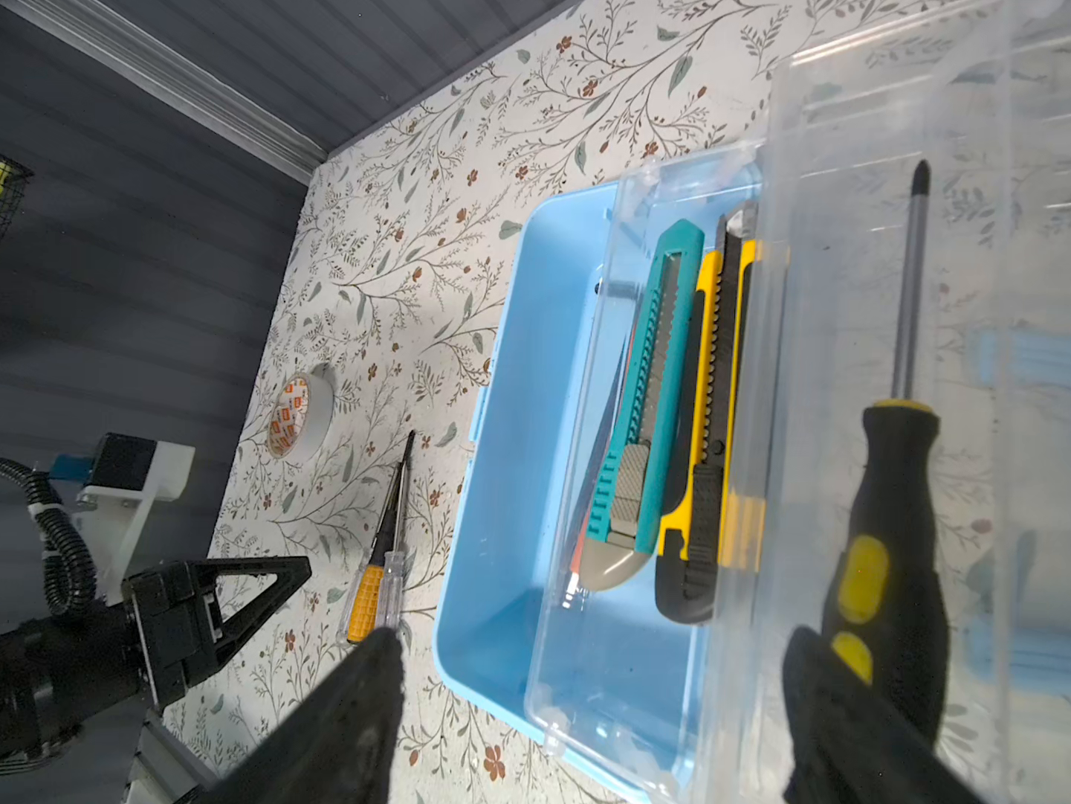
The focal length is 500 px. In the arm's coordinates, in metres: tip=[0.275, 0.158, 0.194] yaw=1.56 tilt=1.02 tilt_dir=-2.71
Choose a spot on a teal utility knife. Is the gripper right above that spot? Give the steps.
Teal utility knife: at (650, 399)
Where the gripper would land: (813, 620)
Error right in the image ≈ -0.035 m
Error up in the image ≈ 0.086 m
Image right, in the arm's axes = (cos(yaw), sin(yaw)) = (cos(1.56), sin(1.56)) = (0.011, 1.000)
Image up, in the arm's axes = (-sin(yaw), cos(yaw)) = (-1.000, 0.011)
Move = error right × image right + error up × image up = -0.035 × (0.011, 1.000) + 0.086 × (-1.000, 0.011) = (-0.086, -0.034) m
Target = tip + move = (0.275, 0.158) + (-0.086, -0.034) = (0.189, 0.124) m
Distance to move = √((-0.086)² + (-0.034)²) = 0.092 m
Lined up (within 0.02 m)? 0.092 ≥ 0.02, so no
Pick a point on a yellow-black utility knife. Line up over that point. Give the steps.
Yellow-black utility knife: at (716, 414)
Where the gripper would land: (813, 620)
Error right in the image ≈ -0.005 m
Error up in the image ≈ 0.073 m
Image right, in the arm's axes = (cos(yaw), sin(yaw)) = (cos(1.56), sin(1.56)) = (0.011, 1.000)
Image up, in the arm's axes = (-sin(yaw), cos(yaw)) = (-1.000, 0.011)
Move = error right × image right + error up × image up = -0.005 × (0.011, 1.000) + 0.073 × (-1.000, 0.011) = (-0.073, -0.004) m
Target = tip + move = (0.275, 0.158) + (-0.073, -0.004) = (0.202, 0.154) m
Distance to move = √((-0.073)² + (-0.004)²) = 0.073 m
Already lined up (within 0.02 m)? 0.073 ≥ 0.02, so no
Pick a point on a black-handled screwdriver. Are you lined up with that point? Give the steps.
Black-handled screwdriver: at (894, 492)
Where the gripper would land: (813, 620)
Error right in the image ≈ 0.053 m
Error up in the image ≈ 0.032 m
Image right, in the arm's axes = (cos(yaw), sin(yaw)) = (cos(1.56), sin(1.56)) = (0.011, 1.000)
Image up, in the arm's axes = (-sin(yaw), cos(yaw)) = (-1.000, 0.011)
Move = error right × image right + error up × image up = 0.053 × (0.011, 1.000) + 0.032 × (-1.000, 0.011) = (-0.031, 0.053) m
Target = tip + move = (0.275, 0.158) + (-0.031, 0.053) = (0.244, 0.211) m
Distance to move = √((-0.031)² + 0.053²) = 0.061 m
Lined up (within 0.02 m)? 0.061 ≥ 0.02, so no
